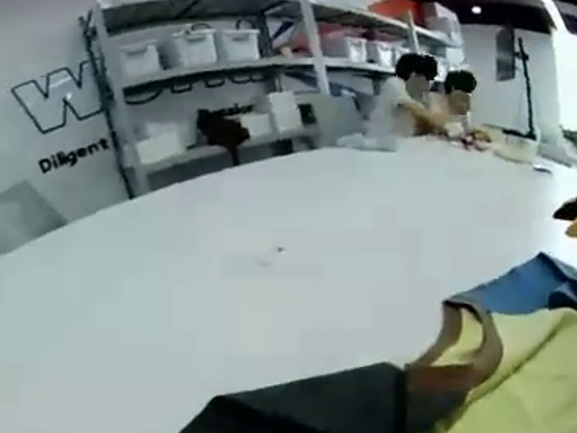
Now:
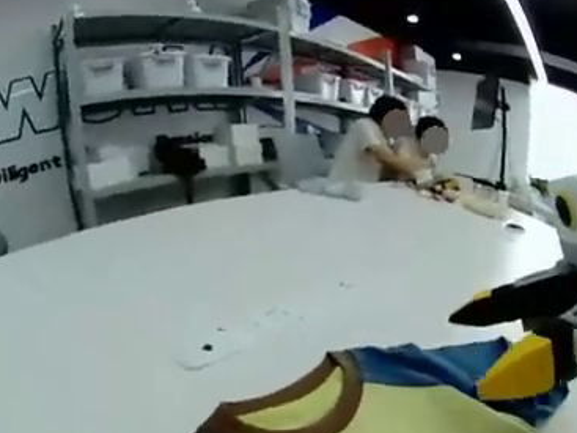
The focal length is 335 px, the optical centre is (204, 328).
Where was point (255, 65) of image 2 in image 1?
[282, 35]
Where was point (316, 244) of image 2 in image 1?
[358, 184]
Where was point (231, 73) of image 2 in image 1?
[261, 45]
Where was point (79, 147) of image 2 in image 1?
[126, 127]
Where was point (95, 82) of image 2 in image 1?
[132, 66]
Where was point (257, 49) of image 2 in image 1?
[281, 20]
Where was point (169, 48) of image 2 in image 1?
[197, 27]
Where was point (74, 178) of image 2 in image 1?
[124, 157]
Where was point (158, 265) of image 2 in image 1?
[227, 207]
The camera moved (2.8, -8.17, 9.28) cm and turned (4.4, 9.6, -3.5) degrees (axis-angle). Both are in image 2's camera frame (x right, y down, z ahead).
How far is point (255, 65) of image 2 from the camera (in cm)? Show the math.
Same point in image 1: (282, 35)
Lens distortion: too large to triangulate
Depth by eye ≈ 230.8 cm
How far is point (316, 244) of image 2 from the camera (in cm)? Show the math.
Same point in image 1: (358, 184)
Lens distortion: too large to triangulate
Depth by eye ≈ 56.9 cm
